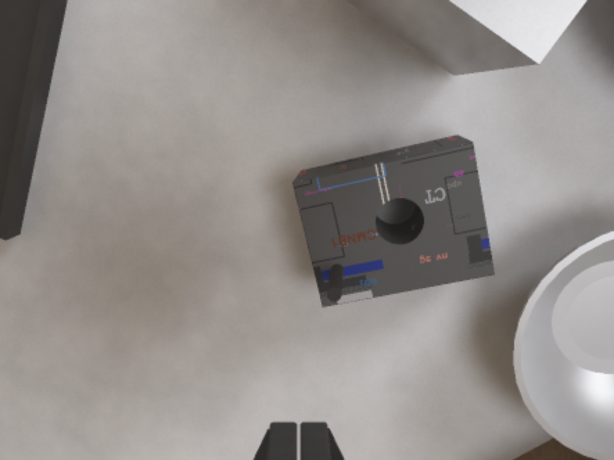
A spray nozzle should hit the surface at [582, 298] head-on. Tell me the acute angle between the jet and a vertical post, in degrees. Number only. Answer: 0
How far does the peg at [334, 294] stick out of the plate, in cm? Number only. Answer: 3.0
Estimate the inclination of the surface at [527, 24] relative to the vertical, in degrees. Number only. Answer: 90
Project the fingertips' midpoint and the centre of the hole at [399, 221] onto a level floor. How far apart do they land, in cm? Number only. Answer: 5.4
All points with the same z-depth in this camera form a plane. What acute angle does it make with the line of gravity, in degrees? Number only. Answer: 76
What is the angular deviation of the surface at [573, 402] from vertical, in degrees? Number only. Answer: 36
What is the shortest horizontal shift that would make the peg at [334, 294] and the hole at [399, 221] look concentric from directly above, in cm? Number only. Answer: 3.2
